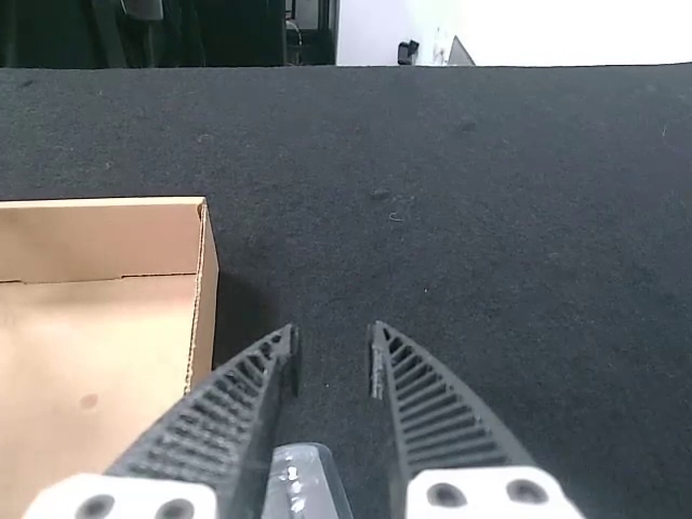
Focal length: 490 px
What's the as-the-crow-flies distance from the surface at (x=519, y=213) to the surface at (x=462, y=114)? (in cm) Digits only.

11.2

What's the as-the-crow-flies distance from the surface at (x=643, y=150) to the surface at (x=391, y=105)? (in cm) Digits only.

19.2

What's the as-the-crow-flies distance from the surface at (x=289, y=296) to the surface at (x=470, y=244)? (in cm) Digits only.

11.6

